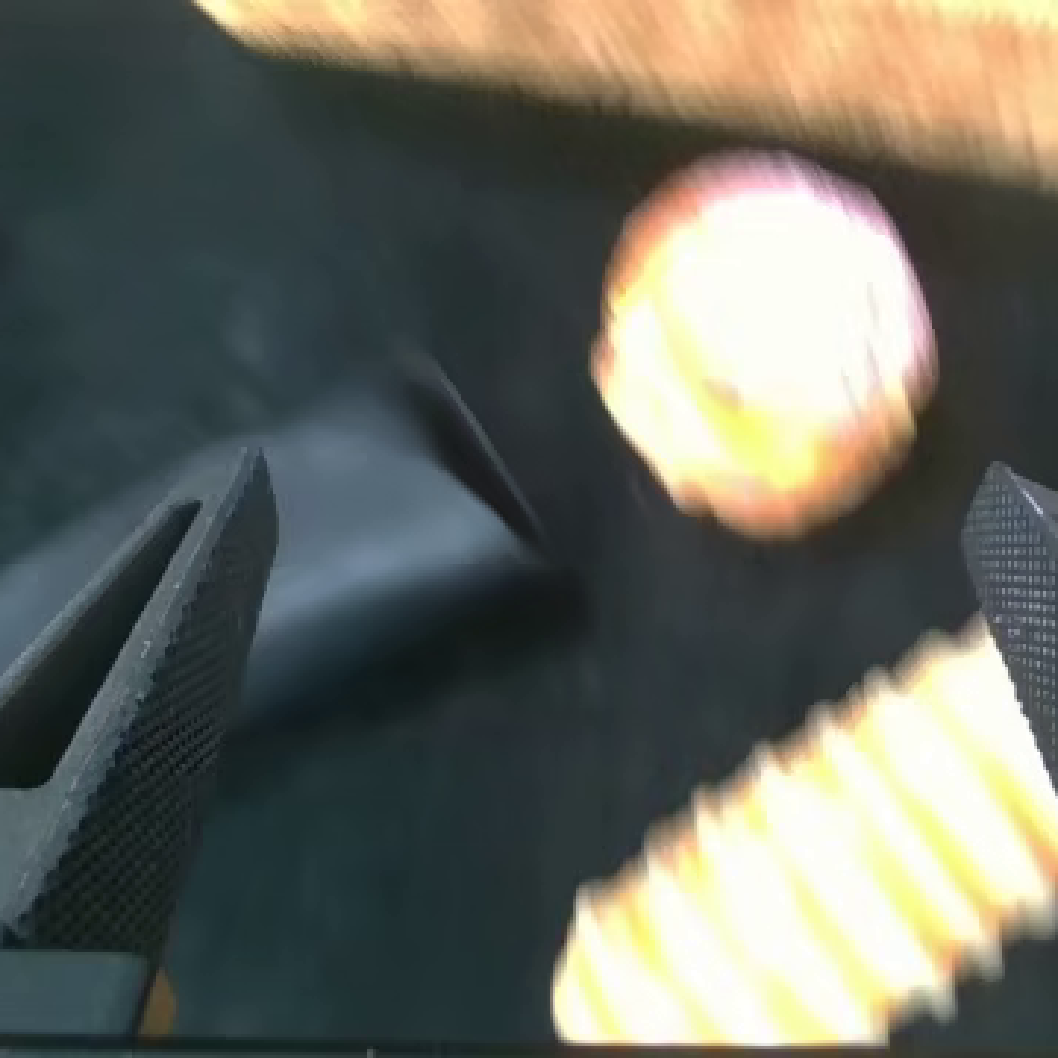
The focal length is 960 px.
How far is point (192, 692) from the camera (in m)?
0.099
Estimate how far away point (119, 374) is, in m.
0.268
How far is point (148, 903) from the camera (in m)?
0.087
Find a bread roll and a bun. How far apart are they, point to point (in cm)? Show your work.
Bread roll: pixel (850, 865), depth ≈ 20.4 cm
Bun: pixel (759, 336), depth ≈ 19.4 cm
Difference across the image ≈ 11.3 cm
Depth difference = 20.4 − 19.4 = 1.0 cm
Distance = √(difference across the image² + depth difference²) = √(11.3² + 1.0²) = 11.3 cm
